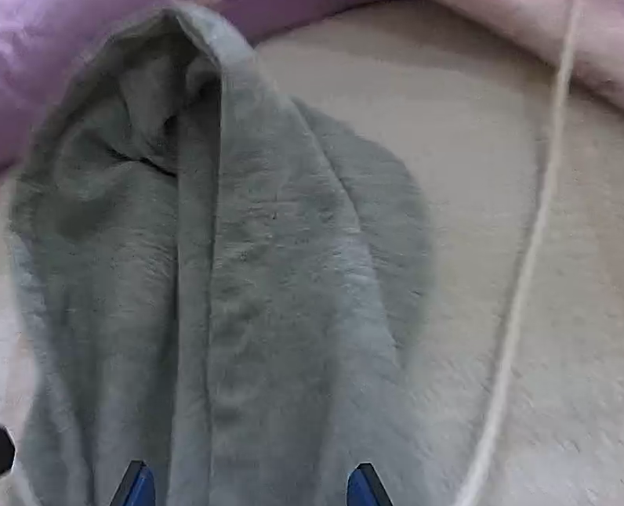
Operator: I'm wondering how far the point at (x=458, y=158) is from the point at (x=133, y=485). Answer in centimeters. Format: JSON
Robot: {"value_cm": 20.8}
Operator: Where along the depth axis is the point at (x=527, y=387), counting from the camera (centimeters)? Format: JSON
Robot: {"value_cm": 17.4}
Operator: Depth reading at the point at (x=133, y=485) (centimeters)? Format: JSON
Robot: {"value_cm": 9.3}
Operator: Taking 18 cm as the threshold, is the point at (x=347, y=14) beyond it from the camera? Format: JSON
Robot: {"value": true}
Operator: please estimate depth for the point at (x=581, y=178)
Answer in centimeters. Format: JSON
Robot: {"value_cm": 21.4}
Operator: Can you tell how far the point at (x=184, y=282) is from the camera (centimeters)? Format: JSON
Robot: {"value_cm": 18.5}
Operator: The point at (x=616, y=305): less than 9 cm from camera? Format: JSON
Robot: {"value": false}
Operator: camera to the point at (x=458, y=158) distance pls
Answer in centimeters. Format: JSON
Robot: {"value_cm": 23.5}
